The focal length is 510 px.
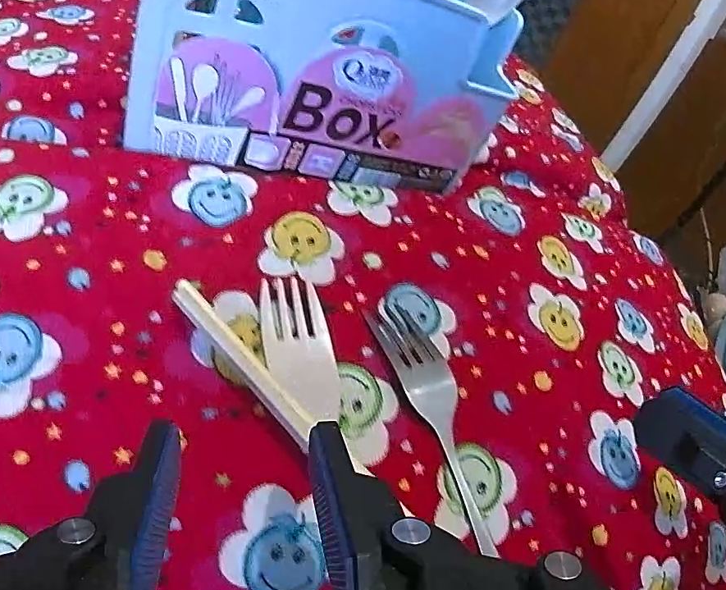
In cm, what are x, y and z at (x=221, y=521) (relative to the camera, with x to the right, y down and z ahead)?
(-4.0, 6.8, 13.6)

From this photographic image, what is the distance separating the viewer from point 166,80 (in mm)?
188

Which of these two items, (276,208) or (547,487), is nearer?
(547,487)

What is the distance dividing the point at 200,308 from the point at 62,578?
116 mm

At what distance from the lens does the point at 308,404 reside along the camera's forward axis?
0.557 ft

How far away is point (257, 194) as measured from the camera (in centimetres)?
22.5

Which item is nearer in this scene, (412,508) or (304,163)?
(412,508)

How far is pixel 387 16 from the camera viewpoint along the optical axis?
0.615 feet

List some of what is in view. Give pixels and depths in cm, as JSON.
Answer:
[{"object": "blue utensil box", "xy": [310, 71], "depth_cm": 19.9}, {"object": "metal fork", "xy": [425, 379], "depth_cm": 18.8}, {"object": "pale wooden fork", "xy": [298, 342], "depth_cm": 18.3}]

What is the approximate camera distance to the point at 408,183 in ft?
0.90

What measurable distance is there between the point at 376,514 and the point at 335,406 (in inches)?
3.44

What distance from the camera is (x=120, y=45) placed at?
0.26 metres

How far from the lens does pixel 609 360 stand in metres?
0.25

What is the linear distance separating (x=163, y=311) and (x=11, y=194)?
8.9 cm

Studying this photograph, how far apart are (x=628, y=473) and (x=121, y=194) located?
0.865 feet

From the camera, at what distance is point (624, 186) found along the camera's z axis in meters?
1.38

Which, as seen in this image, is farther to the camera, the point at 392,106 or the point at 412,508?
the point at 392,106

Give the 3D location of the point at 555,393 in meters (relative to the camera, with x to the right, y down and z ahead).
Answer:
(0.090, 0.044, 0.219)
